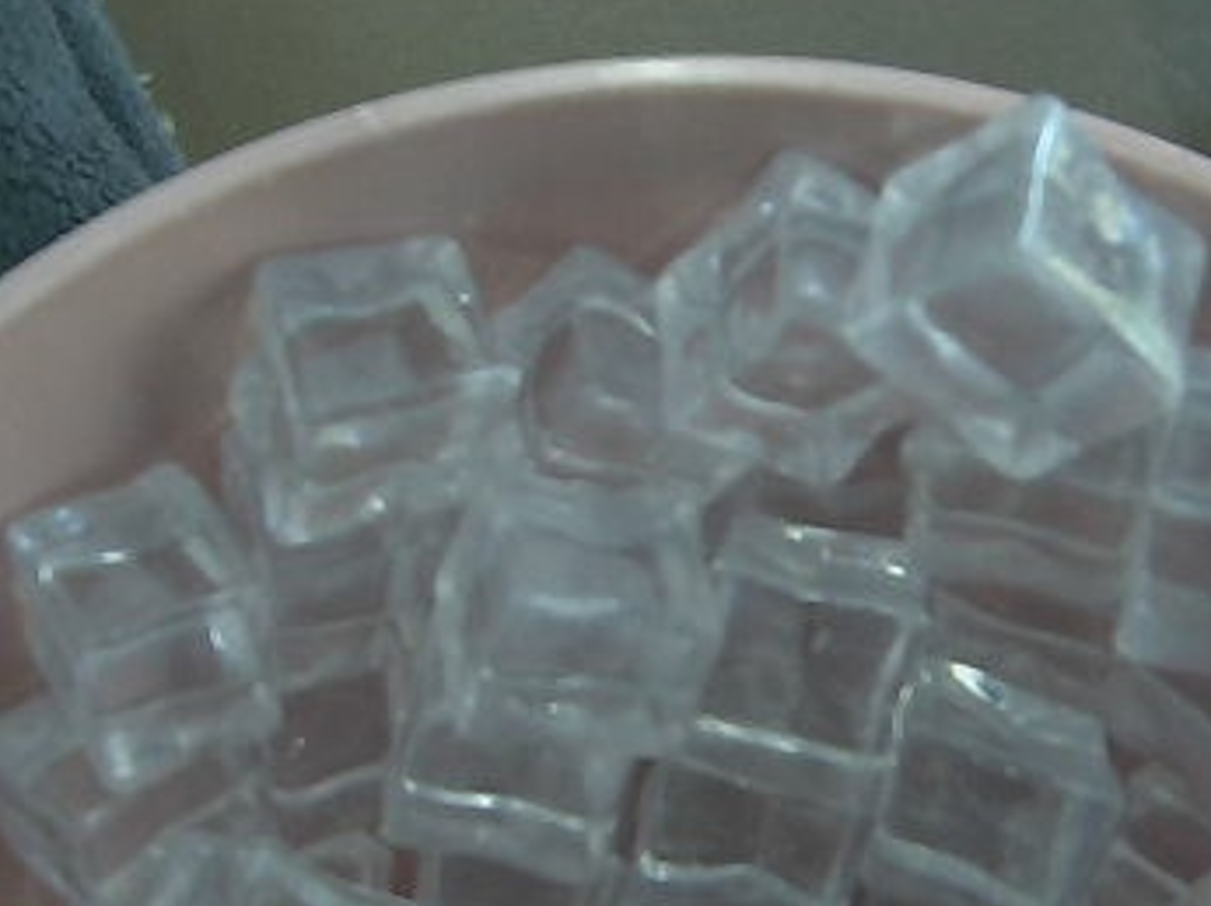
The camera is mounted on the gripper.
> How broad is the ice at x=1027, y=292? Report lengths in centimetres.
3.4 cm
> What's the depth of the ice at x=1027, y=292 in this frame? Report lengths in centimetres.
15.2 cm
